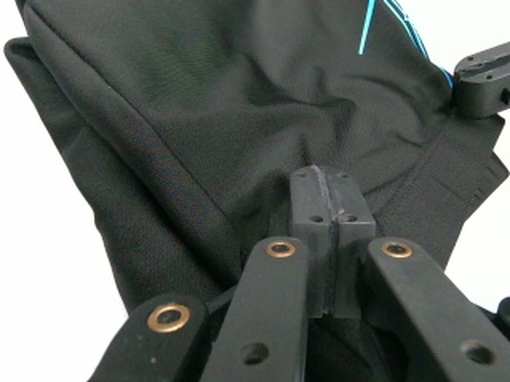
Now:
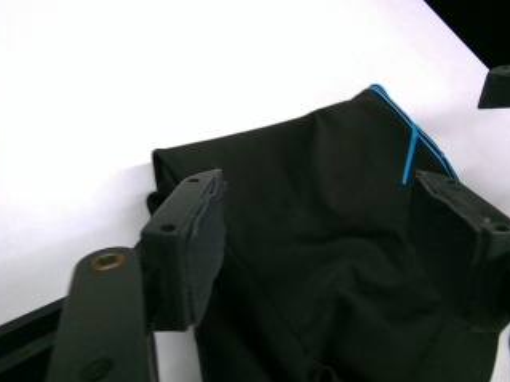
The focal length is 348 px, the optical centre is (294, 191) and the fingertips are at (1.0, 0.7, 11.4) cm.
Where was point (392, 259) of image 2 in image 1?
[345, 135]
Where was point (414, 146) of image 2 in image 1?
[373, 8]
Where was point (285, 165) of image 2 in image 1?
[213, 20]
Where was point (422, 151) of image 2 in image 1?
[383, 14]
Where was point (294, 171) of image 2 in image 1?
[226, 29]
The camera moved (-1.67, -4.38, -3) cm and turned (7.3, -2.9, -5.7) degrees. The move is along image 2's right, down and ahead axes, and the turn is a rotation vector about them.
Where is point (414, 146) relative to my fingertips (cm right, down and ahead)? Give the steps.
In image 1: (373, 8)
Lens distortion: small
Corrected for the turn = (373, 8) rotated by (-7.3, 2.9, 5.7) degrees = (402, 68)
Disparity in y = 68 - 146 = -78 px
Pixels from centre = 68 - 191 = -123 px
Depth = (focal length * move down - pixels from centre * move ahead) / disparity = (348 * (-4.38) - (-123) * (-3)) / (-78) = (-1524.24 - 369) / (-78) = -1893.24 / (-78) = 24.3 cm
Right of the camera = (x - centre x) * depth / focal length = (414 - 294) * 24.3 / 348 = 8.4 cm
Down from the camera = (y - centre y) * depth / focal length = (146 - 191) * 24.3 / 348 = -3.1 cm
Offset = (right, down, depth) - fingertips = (8.4, -3.1, 24.3) - (1.0, 0.7, 11.4) = (7.4, -3.8, 12.9) cm
Would closing now pinch that exact spot? no
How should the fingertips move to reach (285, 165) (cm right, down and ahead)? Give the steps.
In image 1: (213, 20)
Lens distortion: small
Corrected for the turn = (213, 20) rotated by (-7.3, 2.9, 5.7) degrees = (249, 67)
Disparity in y = 67 - 165 = -98 px
Pixels from centre = 67 - 191 = -124 px
Depth = (focal length * move down - pixels from centre * move ahead) / disparity = (348 * (-4.38) - (-124) * (-3)) / (-98) = (-1524.24 - 372) / (-98) = -1896.24 / (-98) = 19.3 cm
Right of the camera = (x - centre x) * depth / focal length = (285 - 294) * 19.3 / 348 = -0.5 cm
Down from the camera = (y - centre y) * depth / focal length = (165 - 191) * 19.3 / 348 = -1.4 cm
Offset = (right, down, depth) - fingertips = (-0.5, -1.4, 19.3) - (1.0, 0.7, 11.4) = (-1.5, -2.1, 7.9) cm
Would closing now pinch that exact spot? no
